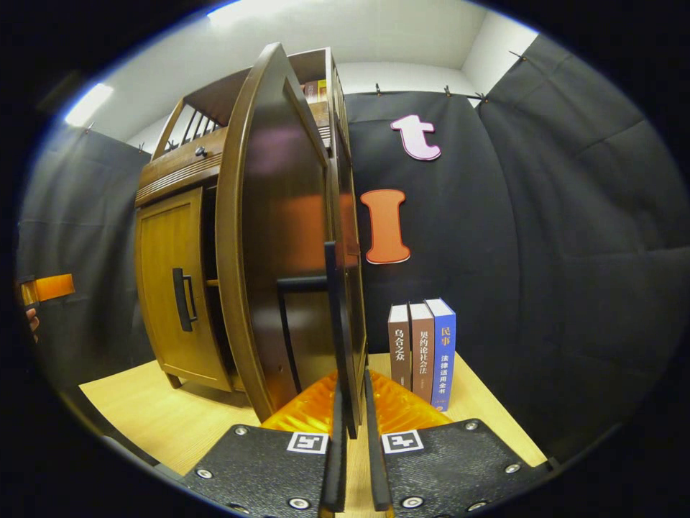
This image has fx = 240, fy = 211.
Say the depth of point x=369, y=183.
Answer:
875 mm
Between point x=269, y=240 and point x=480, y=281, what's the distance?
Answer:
893 mm
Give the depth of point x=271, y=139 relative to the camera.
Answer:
133 mm
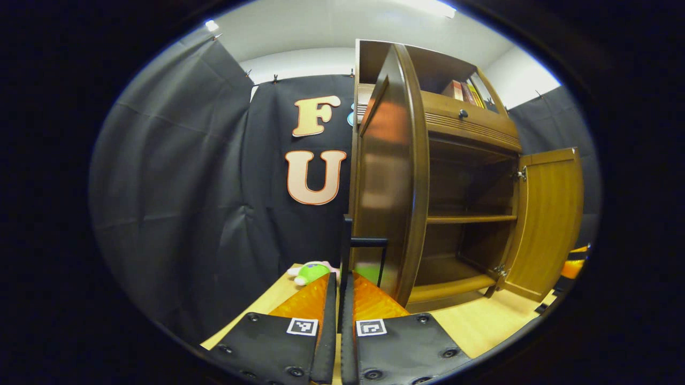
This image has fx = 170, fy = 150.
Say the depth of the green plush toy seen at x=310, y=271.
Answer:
597 mm
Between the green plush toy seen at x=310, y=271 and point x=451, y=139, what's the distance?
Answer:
692 mm
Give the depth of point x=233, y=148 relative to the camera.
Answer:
735 mm
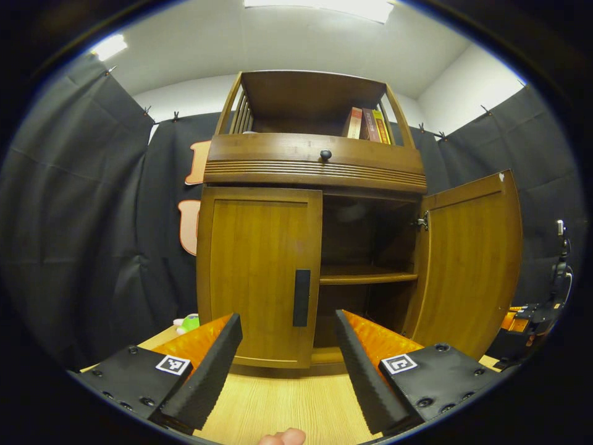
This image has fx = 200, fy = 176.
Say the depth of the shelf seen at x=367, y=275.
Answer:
472 mm
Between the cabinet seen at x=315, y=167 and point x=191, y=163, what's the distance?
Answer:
845 mm
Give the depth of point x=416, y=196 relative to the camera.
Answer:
450 mm
